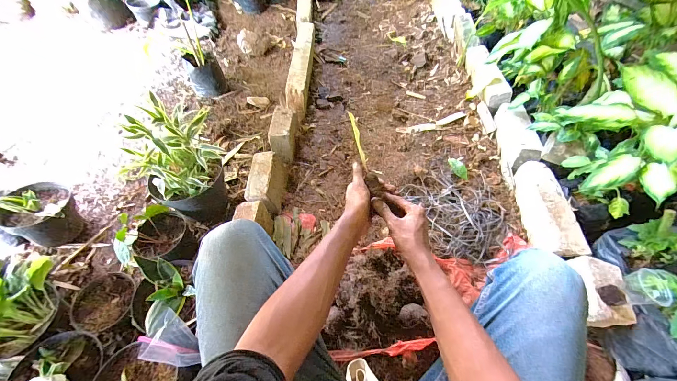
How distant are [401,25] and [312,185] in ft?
4.12

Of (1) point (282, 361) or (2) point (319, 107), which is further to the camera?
(2) point (319, 107)

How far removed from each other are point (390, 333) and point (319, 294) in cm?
40.0

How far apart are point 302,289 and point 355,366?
1.213 feet

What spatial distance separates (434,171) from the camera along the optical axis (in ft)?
3.49

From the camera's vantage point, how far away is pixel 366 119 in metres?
1.29

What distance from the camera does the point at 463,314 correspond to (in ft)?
1.35

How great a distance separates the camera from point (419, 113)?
1293 mm

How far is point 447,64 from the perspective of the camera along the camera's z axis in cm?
146.7

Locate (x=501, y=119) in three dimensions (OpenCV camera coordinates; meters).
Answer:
(0.597, -0.259, 1.069)

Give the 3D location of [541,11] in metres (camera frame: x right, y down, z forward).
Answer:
(0.662, -0.584, 0.948)

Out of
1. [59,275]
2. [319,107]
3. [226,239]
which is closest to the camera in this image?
[226,239]

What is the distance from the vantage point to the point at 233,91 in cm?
141.0

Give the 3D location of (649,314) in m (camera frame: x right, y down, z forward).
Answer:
(0.670, 0.266, 0.626)

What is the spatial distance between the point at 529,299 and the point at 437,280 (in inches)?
5.07

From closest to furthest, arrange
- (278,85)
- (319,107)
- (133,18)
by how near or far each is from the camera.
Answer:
(319,107) → (278,85) → (133,18)

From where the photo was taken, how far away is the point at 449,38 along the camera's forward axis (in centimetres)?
154.2

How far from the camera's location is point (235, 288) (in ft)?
1.38

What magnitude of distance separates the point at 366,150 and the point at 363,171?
61.8 centimetres

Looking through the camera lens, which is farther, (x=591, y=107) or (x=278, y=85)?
(x=278, y=85)

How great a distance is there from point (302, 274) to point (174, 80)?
1.45 meters

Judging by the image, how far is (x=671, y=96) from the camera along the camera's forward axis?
23.74 inches
